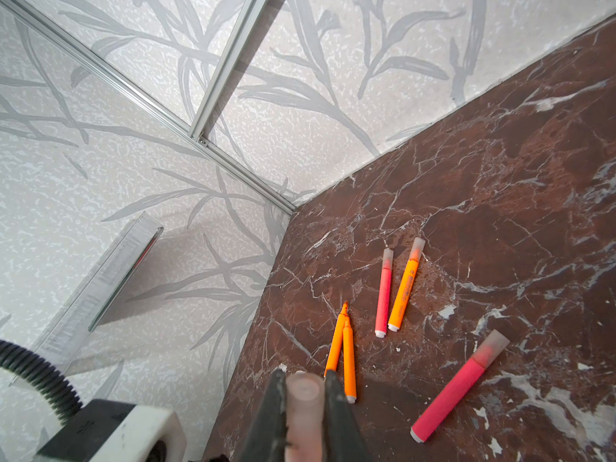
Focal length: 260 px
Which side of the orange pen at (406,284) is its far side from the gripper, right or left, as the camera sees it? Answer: Right
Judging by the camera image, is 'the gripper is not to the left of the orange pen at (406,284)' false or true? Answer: False
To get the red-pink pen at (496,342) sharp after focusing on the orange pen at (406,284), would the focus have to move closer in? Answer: Yes
